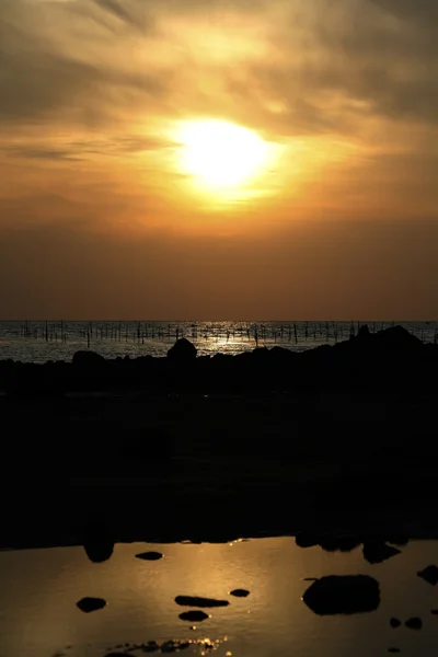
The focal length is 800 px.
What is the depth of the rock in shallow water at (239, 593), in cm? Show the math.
Edge pixels: (229, 593), (249, 593)
True span ≈ 27.9 cm
Span in the image = 249 - 229 = 20 px
Distance = focal length × true span / span in the image = 800 × 27.9 / 20 = 1116.0 cm
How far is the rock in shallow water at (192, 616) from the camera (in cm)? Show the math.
Edge pixels: (178, 616), (208, 616)
True span ≈ 38.3 cm
Span in the image = 208 - 178 = 30 px
Distance = focal length × true span / span in the image = 800 × 38.3 / 30 = 1021.3 cm
